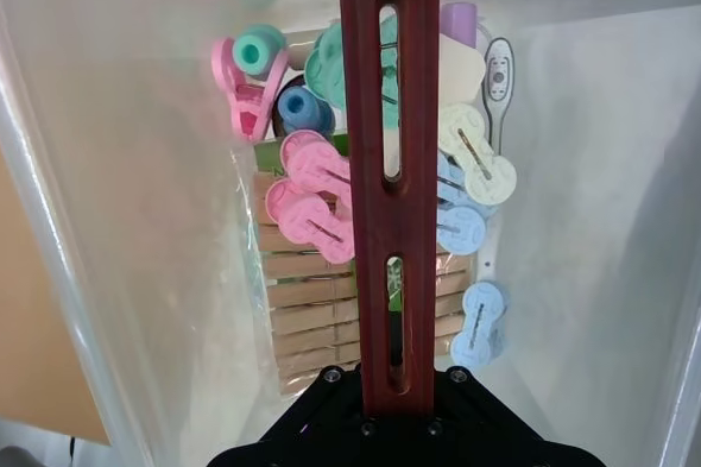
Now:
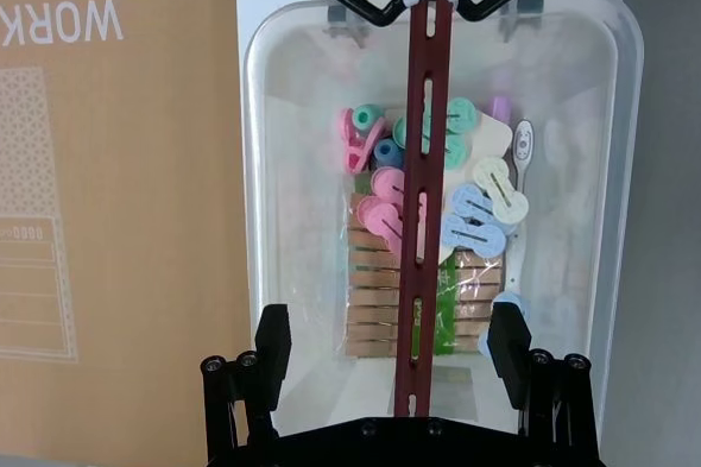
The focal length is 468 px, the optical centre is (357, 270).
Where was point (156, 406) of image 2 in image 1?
[64, 357]
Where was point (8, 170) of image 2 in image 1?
out of view
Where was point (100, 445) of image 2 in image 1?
out of view
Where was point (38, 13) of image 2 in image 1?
out of view
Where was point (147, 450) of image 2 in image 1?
[42, 402]
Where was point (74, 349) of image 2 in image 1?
out of view
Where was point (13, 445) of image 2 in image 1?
out of view
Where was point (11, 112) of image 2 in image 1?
out of view
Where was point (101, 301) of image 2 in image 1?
[16, 223]
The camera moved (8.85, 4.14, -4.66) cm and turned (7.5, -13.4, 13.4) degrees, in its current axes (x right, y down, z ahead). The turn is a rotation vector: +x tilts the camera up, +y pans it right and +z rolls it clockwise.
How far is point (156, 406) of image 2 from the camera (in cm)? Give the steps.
Same point in image 1: (64, 357)
Lens distortion: small
With the camera's turn undone = (64, 357) rotated by (-7.5, 13.4, -13.4) degrees = (222, 460)
Disparity in x = 222 − 156 = 66 px
Pixels from centre = 222 − 357 = -135 px
Depth = (focal length × move right − pixels from centre × move ahead) ÷ disparity = (468 × 8.85 − (-135) × (-4.66)) ÷ 66 = (4141.8 − 629.1) ÷ 66 = 3512.7 ÷ 66 = 53.2 cm
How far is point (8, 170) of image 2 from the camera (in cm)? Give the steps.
Same point in image 1: out of view, so can't triangulate
Depth ≈ 50.2 cm
